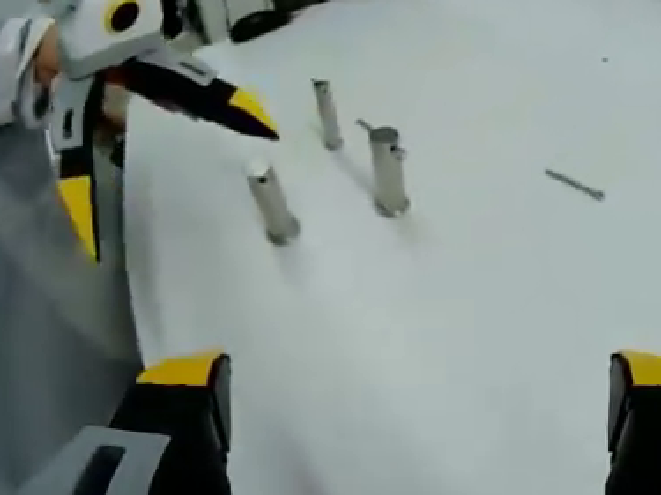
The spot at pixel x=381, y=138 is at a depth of 22.0 cm.
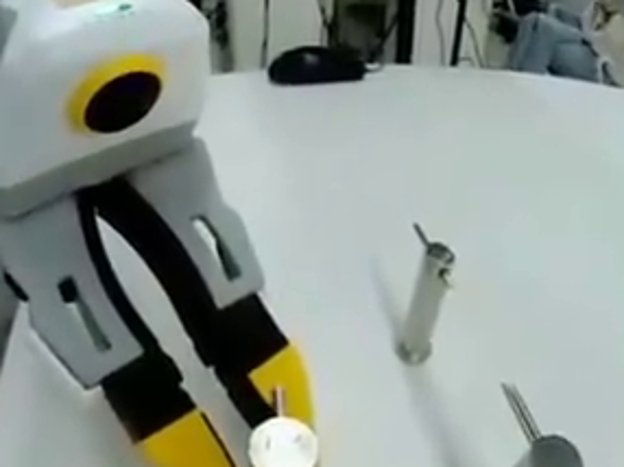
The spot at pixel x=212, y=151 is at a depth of 37.9 cm.
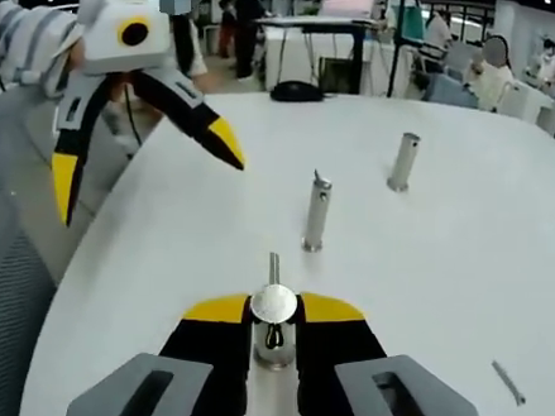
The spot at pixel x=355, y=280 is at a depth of 19.6 cm.
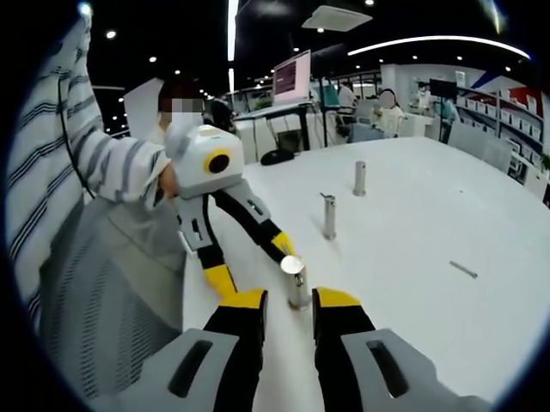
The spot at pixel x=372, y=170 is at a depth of 43.4 cm.
